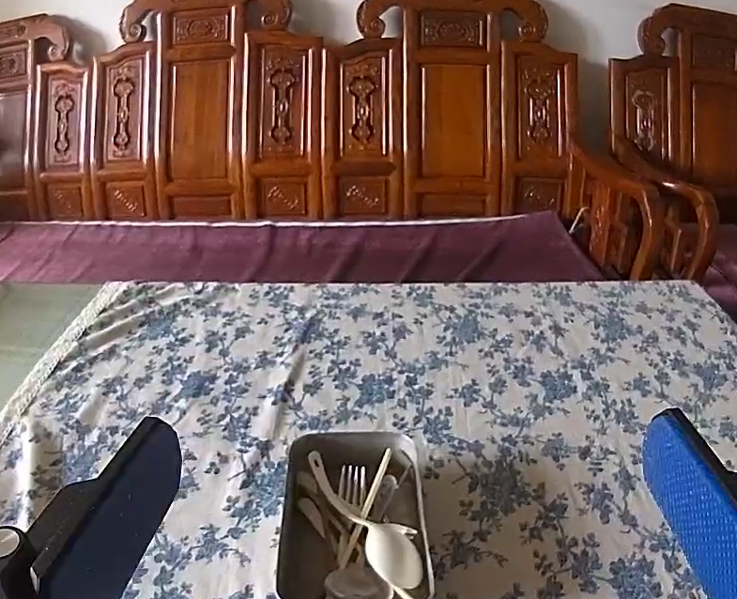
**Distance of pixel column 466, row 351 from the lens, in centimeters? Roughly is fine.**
79 cm.

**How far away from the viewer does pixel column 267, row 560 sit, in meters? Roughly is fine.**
0.49 m.

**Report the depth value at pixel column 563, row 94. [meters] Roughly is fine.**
1.46 m.

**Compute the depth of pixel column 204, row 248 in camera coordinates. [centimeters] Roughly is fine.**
139 cm.

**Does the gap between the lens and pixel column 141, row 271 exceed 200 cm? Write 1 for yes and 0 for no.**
0

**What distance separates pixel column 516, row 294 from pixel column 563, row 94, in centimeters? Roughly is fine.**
83 cm.

